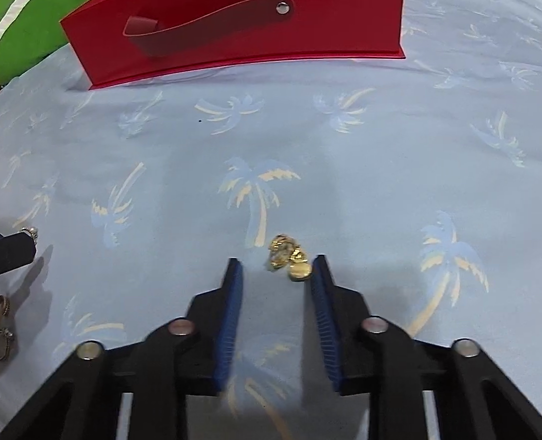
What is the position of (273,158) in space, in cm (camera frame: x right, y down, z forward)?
(0.1, -3.4, 17.1)

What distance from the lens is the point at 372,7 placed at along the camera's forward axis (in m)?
0.186

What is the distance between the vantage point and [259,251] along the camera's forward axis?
14.0 cm

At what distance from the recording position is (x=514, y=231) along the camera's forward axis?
0.118 metres

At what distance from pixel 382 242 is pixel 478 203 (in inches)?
2.29

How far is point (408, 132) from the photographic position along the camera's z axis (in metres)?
0.165

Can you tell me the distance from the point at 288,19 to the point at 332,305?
216 millimetres

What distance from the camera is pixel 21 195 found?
201 mm

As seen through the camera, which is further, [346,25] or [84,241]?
[346,25]

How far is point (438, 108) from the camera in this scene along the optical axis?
174mm

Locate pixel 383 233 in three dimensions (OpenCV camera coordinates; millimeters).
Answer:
(51, 7, 133)

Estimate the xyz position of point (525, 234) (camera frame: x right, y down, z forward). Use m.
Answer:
(0.126, 0.011, 0.116)

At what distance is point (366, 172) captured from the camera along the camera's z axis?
15.4 cm

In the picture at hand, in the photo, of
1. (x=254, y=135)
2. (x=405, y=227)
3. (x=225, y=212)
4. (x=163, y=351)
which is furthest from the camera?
(x=254, y=135)

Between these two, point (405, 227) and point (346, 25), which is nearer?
point (405, 227)

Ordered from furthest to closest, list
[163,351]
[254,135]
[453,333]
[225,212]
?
[254,135], [225,212], [453,333], [163,351]

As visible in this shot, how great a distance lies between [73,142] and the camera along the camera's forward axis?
226 millimetres

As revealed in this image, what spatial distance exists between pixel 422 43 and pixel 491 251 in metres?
0.212

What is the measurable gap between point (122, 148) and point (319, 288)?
0.177m

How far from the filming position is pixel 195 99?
0.725ft

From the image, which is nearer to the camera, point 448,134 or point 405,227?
point 405,227

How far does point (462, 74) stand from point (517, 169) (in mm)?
105

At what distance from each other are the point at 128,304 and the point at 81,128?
19.1 centimetres
